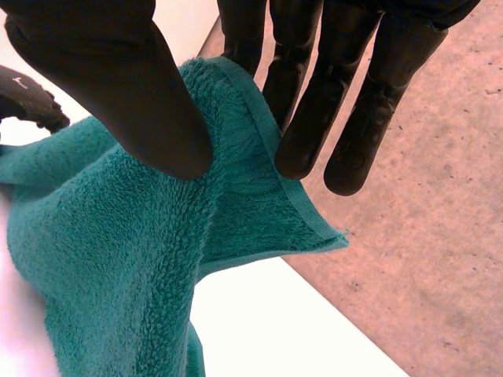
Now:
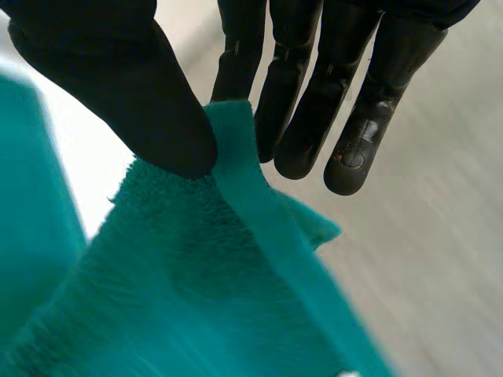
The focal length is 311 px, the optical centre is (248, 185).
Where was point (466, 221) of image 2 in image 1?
[425, 194]
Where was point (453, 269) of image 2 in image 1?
[429, 233]
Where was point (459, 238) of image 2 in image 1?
[424, 208]
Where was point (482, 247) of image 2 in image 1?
[442, 209]
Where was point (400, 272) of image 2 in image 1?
[393, 248]
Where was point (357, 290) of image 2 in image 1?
[367, 272]
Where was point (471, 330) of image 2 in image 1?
[457, 273]
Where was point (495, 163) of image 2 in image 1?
[429, 145]
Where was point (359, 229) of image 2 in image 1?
[352, 226]
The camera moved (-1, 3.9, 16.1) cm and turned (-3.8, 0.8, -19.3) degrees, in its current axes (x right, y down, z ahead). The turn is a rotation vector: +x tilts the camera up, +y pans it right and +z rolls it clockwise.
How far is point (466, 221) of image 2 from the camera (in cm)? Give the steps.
Match in image 1: (425, 194)
Lens distortion: small
Corrected for the turn = (425, 194) rotated by (3.8, -0.8, 19.3) degrees = (409, 230)
Disparity in x = 409 - 466 = -57 px
Pixels from centre = 409 - 248 = 161 px
Depth = (focal length * move right - pixels from centre * move ahead) / disparity = (311 * (-1) - 161 * 16.1) / (-57) = (-311 - 2592.1) / (-57) = -2903.1 / (-57) = 50.9 cm
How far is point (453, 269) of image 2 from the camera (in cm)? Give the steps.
Match in image 1: (429, 233)
Lens distortion: small
Corrected for the turn = (429, 233) rotated by (3.8, -0.8, 19.3) degrees = (399, 267)
Disparity in x = 399 - 453 = -54 px
Pixels from centre = 399 - 248 = 151 px
Depth = (focal length * move right - pixels from centre * move ahead) / disparity = (311 * (-1) - 151 * 16.1) / (-54) = (-311 - 2431.1) / (-54) = -2742.1 / (-54) = 50.8 cm
